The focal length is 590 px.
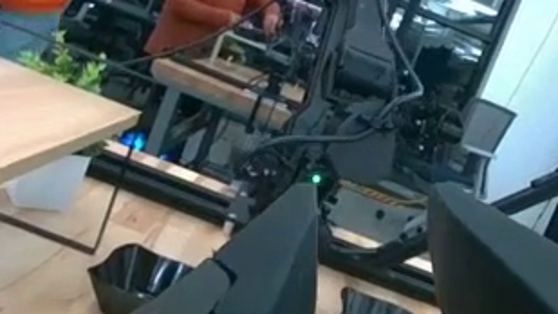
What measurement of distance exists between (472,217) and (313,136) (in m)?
0.473

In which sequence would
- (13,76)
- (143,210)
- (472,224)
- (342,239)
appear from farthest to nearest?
1. (342,239)
2. (143,210)
3. (13,76)
4. (472,224)

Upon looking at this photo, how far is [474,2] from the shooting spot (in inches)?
165.80

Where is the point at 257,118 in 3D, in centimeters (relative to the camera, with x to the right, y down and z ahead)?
(-6.8, -13.1, 194.5)

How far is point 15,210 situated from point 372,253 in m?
0.429

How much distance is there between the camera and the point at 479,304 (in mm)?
81

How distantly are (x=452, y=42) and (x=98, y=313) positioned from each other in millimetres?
4154

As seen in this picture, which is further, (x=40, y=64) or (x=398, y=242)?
(x=398, y=242)

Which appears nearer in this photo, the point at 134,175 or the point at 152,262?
the point at 152,262

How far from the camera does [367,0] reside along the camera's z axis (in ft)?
2.101

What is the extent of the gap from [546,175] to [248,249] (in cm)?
74.4

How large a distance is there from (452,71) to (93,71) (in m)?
4.000

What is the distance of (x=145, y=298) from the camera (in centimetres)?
49.0

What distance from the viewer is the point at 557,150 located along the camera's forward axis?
4.111m

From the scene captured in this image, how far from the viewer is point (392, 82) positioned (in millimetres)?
586

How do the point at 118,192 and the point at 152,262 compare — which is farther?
the point at 118,192

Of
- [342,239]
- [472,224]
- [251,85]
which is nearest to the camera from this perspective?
[472,224]

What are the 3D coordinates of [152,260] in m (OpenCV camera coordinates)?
(-0.113, 0.093, 0.548)

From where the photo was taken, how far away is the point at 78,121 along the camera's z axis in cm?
45.8

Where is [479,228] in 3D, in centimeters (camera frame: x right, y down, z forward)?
(2.9, 1.0, 8.4)

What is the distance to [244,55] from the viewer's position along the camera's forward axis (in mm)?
2555

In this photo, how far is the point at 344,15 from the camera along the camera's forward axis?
631 millimetres

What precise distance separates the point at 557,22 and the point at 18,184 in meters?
4.264
